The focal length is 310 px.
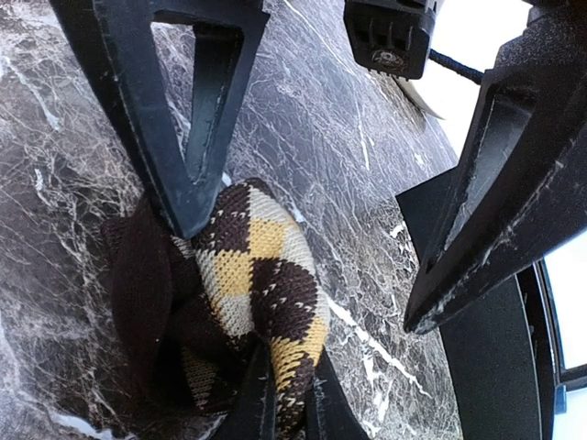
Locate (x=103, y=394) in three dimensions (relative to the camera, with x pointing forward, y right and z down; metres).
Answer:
(0.077, -0.057, 0.056)

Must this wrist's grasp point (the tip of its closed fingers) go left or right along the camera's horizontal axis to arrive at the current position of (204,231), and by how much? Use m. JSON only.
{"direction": "left", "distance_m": 0.024}

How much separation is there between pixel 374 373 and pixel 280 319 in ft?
0.389

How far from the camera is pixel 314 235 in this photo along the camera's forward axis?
171mm

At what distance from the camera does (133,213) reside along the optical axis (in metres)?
0.101

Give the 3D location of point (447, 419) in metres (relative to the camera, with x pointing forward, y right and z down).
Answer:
(0.200, 0.135, 0.167)

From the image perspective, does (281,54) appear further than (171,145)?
Yes

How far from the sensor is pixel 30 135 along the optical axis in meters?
0.088

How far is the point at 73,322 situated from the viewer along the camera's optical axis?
0.263ft

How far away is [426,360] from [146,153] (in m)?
0.234

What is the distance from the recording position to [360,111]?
281mm

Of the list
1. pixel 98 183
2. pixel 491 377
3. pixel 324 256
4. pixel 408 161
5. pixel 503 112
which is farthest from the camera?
pixel 408 161

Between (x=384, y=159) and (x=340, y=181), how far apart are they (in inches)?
3.48

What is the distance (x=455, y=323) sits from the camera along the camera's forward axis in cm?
22.3

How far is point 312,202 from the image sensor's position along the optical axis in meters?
0.180

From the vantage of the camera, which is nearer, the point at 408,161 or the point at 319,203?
the point at 319,203

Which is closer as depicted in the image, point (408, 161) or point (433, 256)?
point (433, 256)

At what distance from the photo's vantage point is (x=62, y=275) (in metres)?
0.083

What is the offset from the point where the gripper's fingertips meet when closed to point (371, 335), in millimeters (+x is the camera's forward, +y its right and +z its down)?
(79, 51, 17)

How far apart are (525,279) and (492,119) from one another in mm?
418

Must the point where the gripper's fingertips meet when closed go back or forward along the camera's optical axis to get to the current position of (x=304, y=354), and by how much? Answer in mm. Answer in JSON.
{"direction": "back", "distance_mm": 24}

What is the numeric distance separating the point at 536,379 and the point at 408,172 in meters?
0.232

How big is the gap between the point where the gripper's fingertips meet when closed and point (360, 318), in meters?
0.090

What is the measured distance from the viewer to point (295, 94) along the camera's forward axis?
21.4 cm

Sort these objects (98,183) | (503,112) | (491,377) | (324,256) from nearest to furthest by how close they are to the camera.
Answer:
(503,112), (98,183), (324,256), (491,377)

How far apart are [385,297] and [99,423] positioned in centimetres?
17.6

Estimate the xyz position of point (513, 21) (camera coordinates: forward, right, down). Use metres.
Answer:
(0.375, 0.403, -0.347)
